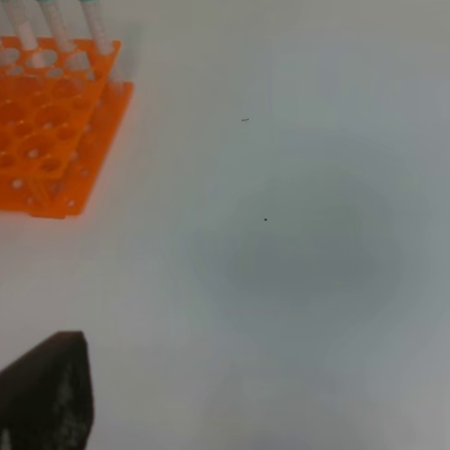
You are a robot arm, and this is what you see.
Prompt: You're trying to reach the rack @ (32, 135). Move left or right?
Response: Left

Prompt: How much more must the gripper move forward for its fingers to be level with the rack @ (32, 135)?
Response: 329 mm

